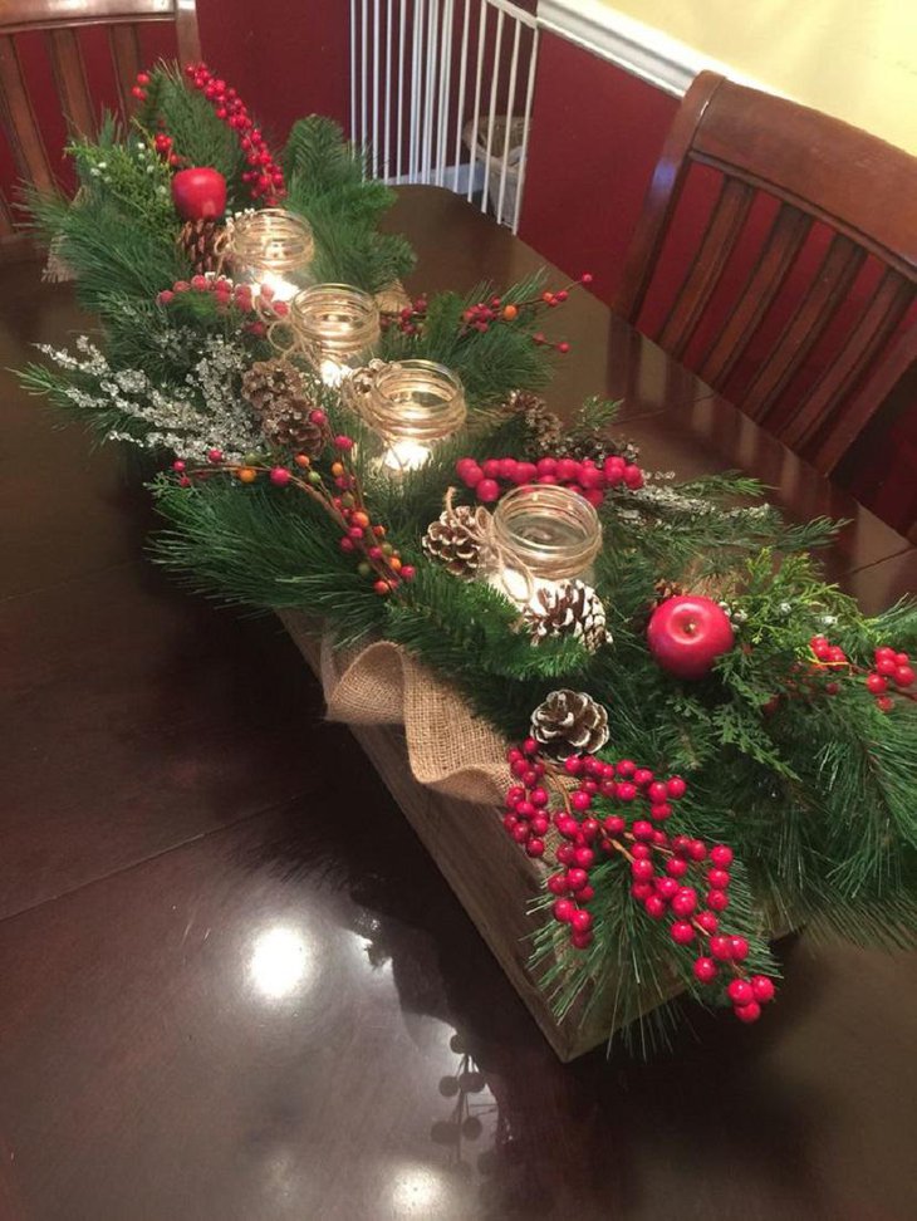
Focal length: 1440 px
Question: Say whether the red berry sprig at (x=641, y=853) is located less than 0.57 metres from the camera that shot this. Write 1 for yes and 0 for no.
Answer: 0

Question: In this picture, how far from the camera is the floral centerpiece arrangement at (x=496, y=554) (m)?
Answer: Approx. 1.045 metres.

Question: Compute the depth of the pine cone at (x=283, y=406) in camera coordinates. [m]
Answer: Approx. 1.099 metres.

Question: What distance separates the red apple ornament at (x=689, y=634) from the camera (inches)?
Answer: Approx. 38.6 inches.

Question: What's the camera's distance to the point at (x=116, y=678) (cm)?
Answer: Approx. 120.9 centimetres.

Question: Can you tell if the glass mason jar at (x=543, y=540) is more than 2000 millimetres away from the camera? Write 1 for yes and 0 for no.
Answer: 0

